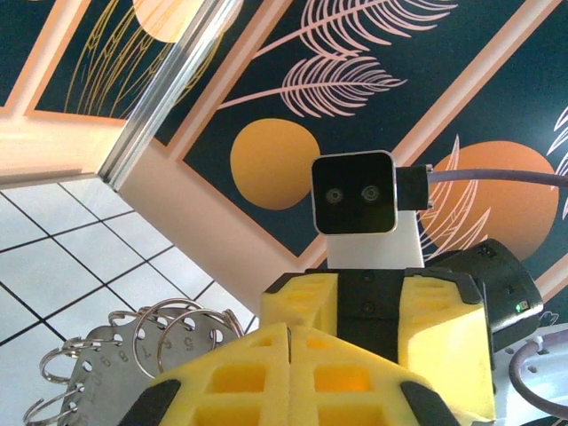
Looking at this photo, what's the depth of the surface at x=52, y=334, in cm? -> Somewhere near 37 cm.
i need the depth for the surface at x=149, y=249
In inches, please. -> It's roughly 24 in from the lens.
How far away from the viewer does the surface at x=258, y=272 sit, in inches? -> Around 29 in.
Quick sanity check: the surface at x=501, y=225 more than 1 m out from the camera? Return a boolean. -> false
